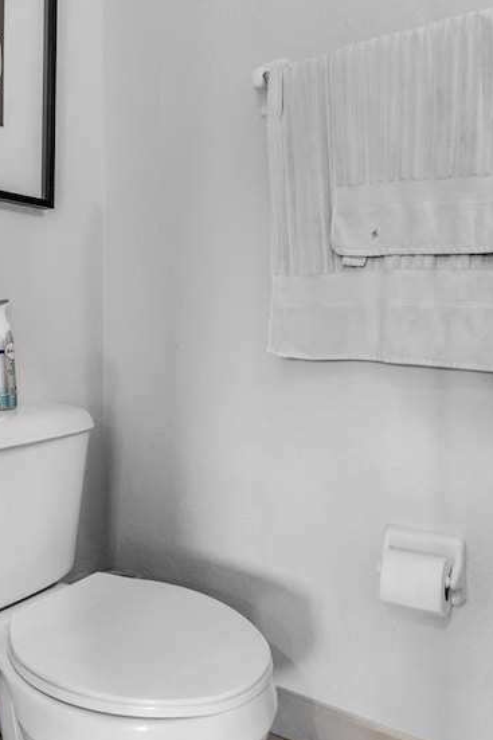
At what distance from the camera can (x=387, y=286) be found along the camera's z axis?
1199 mm

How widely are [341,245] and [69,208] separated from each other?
26.0 inches

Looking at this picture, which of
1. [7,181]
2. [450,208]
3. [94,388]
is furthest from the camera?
[94,388]

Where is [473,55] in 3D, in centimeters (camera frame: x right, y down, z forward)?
(36, -50, 108)

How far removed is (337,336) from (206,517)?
517 mm

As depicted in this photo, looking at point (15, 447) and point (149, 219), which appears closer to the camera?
point (15, 447)

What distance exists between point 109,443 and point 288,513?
0.49 m

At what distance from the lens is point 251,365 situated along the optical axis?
4.64ft

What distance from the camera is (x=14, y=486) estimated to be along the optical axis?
3.96 feet

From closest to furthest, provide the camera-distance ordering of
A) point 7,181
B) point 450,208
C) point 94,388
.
point 450,208 < point 7,181 < point 94,388

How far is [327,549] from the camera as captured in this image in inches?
53.8

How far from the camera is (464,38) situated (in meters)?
1.08

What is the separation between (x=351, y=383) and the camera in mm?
1309

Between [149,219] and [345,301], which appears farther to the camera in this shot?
[149,219]

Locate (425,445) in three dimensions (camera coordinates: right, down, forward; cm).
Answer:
(31, 13, 125)

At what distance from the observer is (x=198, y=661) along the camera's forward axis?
103cm

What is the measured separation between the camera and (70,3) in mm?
1503

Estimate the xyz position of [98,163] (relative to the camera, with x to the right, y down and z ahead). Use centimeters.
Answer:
(-35, -49, 161)

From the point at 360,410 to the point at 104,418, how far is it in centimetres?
65

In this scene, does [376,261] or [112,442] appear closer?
[376,261]

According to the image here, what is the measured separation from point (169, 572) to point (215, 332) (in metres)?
0.55

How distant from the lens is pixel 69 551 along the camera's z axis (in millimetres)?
1353

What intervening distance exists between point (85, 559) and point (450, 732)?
83cm
